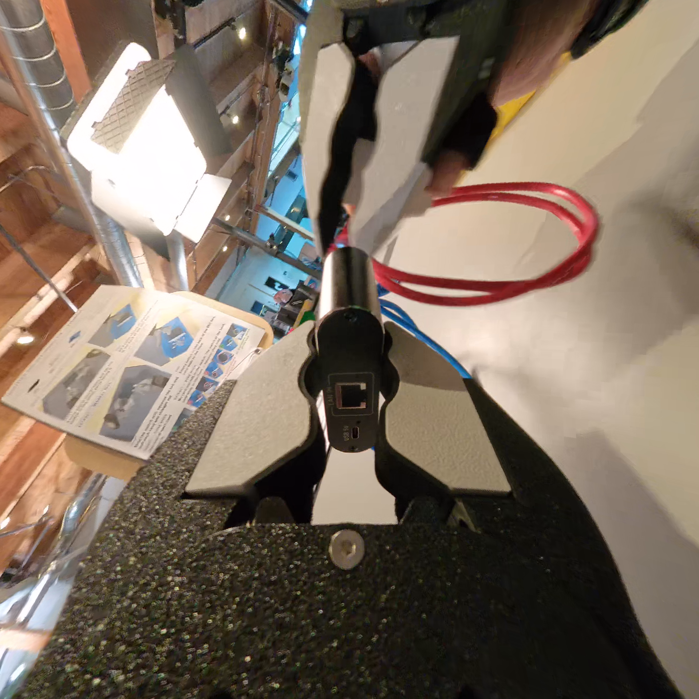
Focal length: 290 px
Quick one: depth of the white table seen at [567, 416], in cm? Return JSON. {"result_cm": 15.3}
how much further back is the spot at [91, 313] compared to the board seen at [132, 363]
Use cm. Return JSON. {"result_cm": 8.6}
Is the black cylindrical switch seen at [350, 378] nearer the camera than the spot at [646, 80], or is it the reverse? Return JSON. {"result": "black cylindrical switch seen at [350, 378]"}
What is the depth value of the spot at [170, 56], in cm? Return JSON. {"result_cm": 47.8}
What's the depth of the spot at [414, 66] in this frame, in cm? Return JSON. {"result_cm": 11.6}
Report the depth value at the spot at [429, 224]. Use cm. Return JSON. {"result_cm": 49.5}
